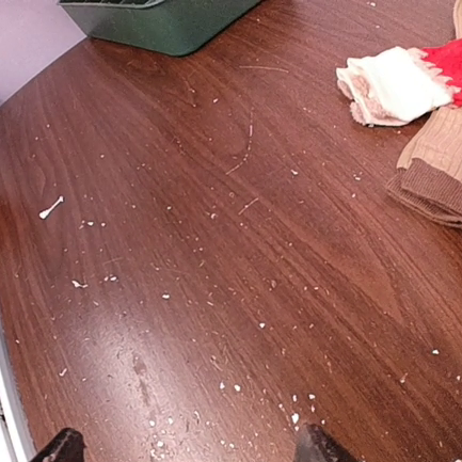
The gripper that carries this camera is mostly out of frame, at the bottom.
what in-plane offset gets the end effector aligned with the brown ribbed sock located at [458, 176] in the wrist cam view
Correction is 182 millimeters to the right and 58 millimeters up.

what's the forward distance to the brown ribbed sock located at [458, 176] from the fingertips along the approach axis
About 133 millimeters.

